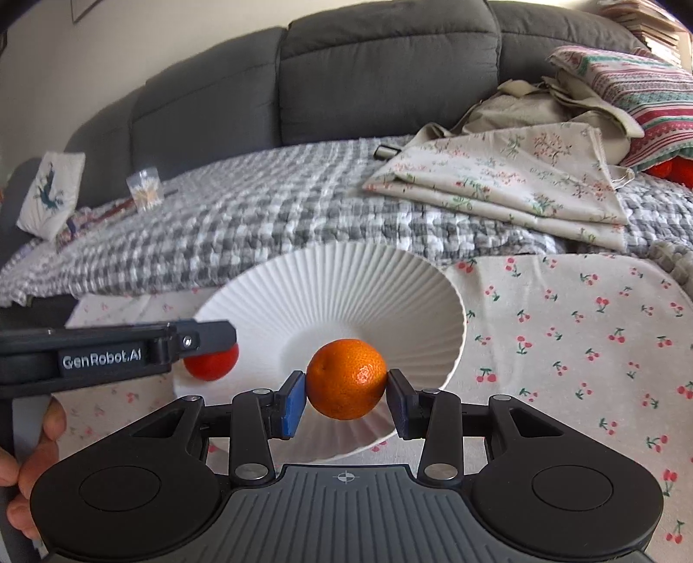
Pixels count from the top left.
Find the depth of the point at (248, 180). [millimeters] No need to be exact. Say it as you would aloud. Answer: Five hundred twenty-three millimetres
Find the depth of the point at (378, 134). [millimeters] No need to be exact. Say it as you would aloud. Answer: Six hundred eighty-three millimetres
Find the depth of the point at (501, 429). [millimeters] No need to be exact. Say it as you would aloud. Answer: Sixty-nine millimetres
Find the depth of the point at (208, 195). [millimeters] No need to be exact. Say it as you would aloud. Answer: Four hundred eighty-two millimetres
